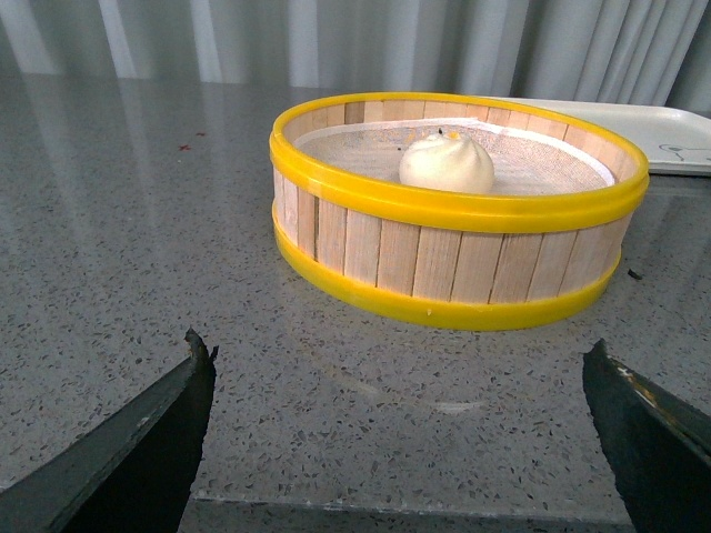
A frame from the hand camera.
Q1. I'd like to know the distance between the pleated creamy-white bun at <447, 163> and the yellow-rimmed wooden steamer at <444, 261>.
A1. The straight-line distance between the pleated creamy-white bun at <447, 163> and the yellow-rimmed wooden steamer at <444, 261> is 0.080 m.

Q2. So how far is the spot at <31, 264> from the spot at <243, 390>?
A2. In the real scene, the spot at <31, 264> and the spot at <243, 390> are separated by 0.161 m, point to point.

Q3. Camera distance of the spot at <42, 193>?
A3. In camera coordinates, the spot at <42, 193> has a depth of 0.326 m.

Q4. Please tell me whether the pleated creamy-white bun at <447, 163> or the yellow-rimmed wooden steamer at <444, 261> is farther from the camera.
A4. Of the pleated creamy-white bun at <447, 163> and the yellow-rimmed wooden steamer at <444, 261>, the one with the larger depth is the pleated creamy-white bun.

